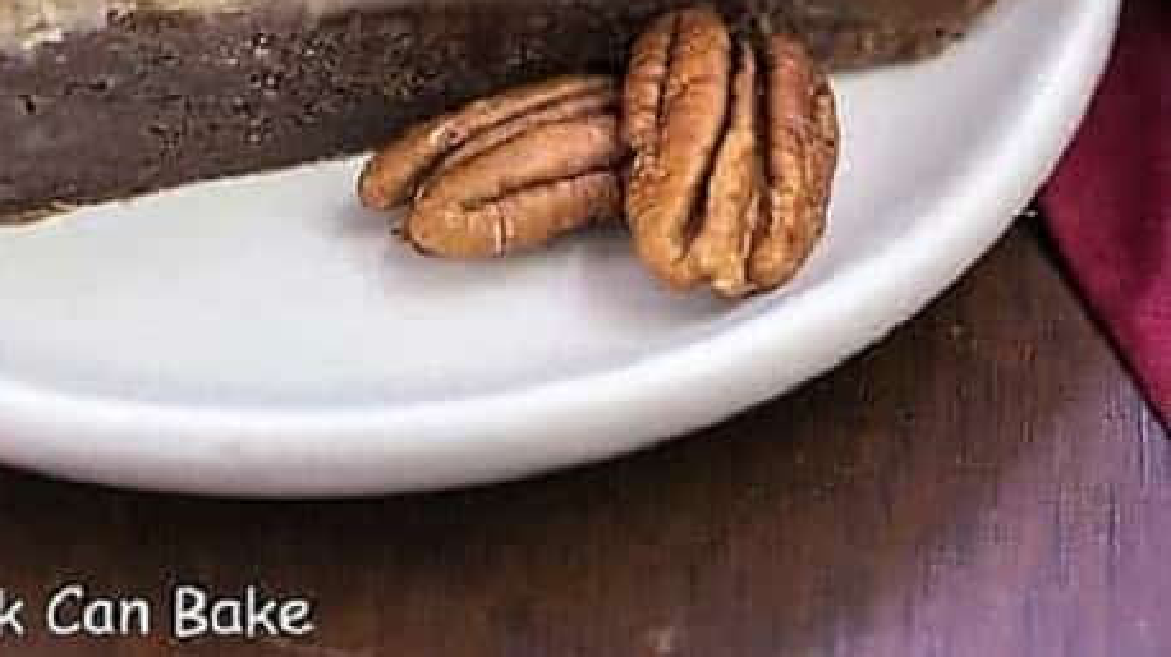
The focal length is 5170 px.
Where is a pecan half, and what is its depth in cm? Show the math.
Pixel: (724, 154)
Endpoints: (712, 8), (740, 292)
Span in the image = sqrt((740 - 712)^2 + (292 - 8)^2) = 285 px
True span ≈ 2.6 cm
Depth = focal length * true span / span in the image = 5170 * 2.6 / 285 = 47.2 cm
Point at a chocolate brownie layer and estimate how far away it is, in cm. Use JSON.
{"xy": [461, 37], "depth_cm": 48.0}
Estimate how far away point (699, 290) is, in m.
0.455
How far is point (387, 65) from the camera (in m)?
0.479
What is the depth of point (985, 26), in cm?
49.0
